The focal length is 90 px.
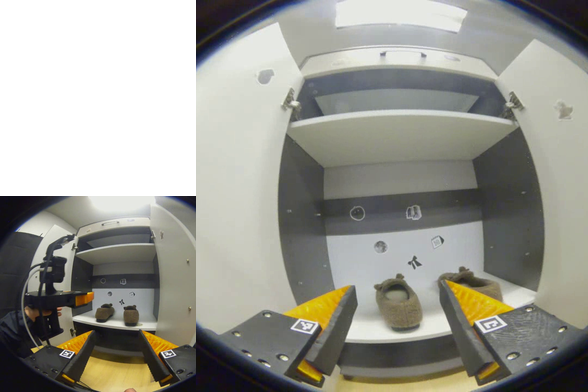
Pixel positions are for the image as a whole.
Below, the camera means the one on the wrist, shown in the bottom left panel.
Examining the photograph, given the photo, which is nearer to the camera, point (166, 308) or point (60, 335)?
point (166, 308)

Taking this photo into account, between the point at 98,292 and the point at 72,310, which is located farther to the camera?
the point at 98,292

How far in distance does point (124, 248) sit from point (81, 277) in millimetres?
355

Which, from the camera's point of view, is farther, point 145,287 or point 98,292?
point 98,292

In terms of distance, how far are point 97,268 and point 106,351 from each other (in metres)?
0.695

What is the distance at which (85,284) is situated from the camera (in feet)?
2.143

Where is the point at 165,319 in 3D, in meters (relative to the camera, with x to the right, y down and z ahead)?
(0.211, 0.093, 0.206)

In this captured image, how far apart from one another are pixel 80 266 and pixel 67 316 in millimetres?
369

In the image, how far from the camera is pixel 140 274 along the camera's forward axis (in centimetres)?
56.3

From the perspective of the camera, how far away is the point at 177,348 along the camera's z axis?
0.145ft

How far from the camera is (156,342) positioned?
79mm

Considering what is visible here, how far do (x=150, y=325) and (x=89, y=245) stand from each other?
758 millimetres

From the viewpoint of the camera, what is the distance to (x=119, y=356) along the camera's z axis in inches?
17.05

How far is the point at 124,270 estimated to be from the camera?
2.023ft

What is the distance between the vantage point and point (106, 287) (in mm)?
681

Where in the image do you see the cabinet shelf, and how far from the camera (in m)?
[117, 323], 0.410 m

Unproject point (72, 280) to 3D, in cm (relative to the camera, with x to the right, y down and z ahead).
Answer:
(-15.9, -9.4, 51.5)

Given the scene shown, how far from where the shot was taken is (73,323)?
0.496 metres
